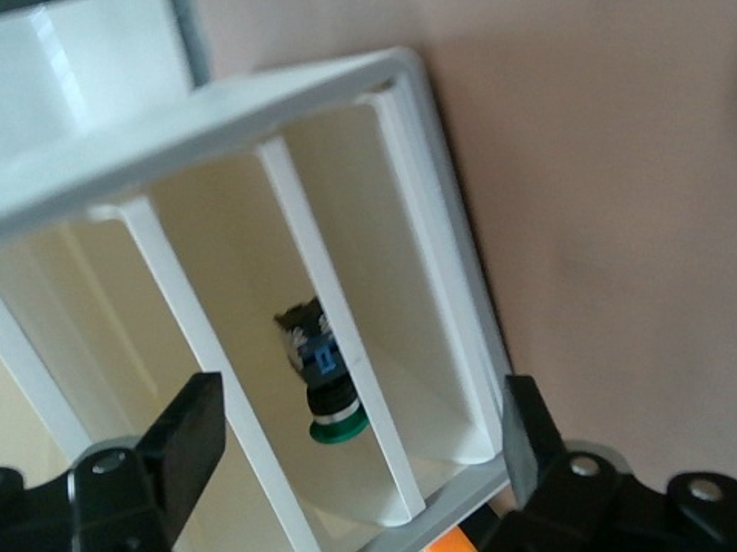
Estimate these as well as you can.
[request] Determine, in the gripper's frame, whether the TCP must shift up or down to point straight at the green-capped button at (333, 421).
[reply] down
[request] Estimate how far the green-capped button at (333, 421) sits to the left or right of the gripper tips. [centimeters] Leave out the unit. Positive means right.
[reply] -2.8
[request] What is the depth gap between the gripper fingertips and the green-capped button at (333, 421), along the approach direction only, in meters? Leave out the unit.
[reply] 0.175
